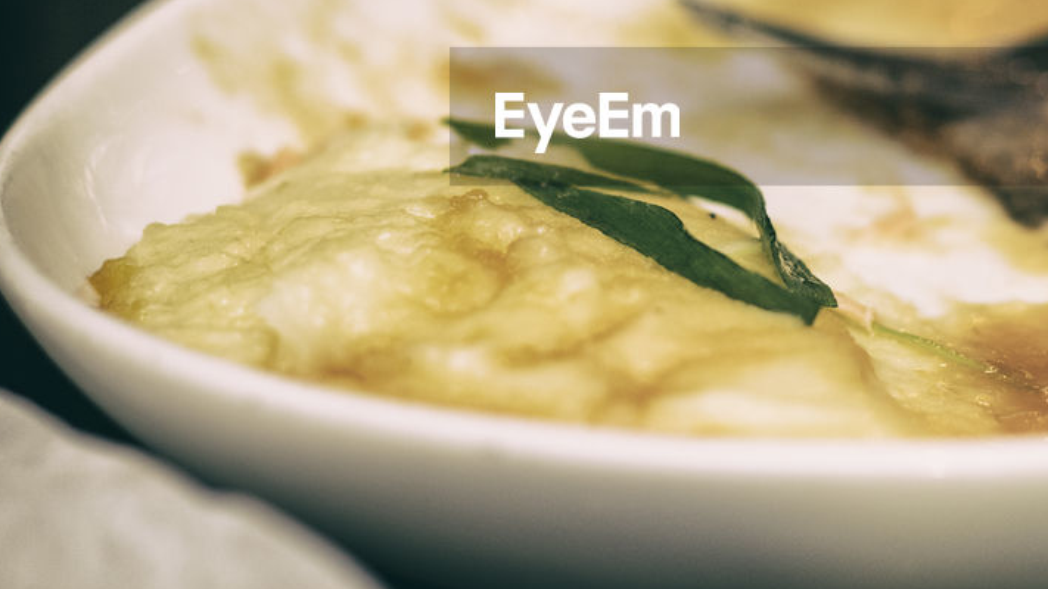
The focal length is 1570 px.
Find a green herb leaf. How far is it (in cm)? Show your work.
Pixel: (683, 181)
Edges: (451, 118), (837, 299)
Size in the image = √((837 - 451)² + (299 - 118)²) = 426 px
True size ≈ 4.3 cm
Distance from the camera = focal length × true size / size in the image = 1570 × 4.3 / 426 = 15.8 cm
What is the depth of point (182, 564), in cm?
11.9
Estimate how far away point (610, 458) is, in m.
0.110
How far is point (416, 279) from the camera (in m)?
0.138
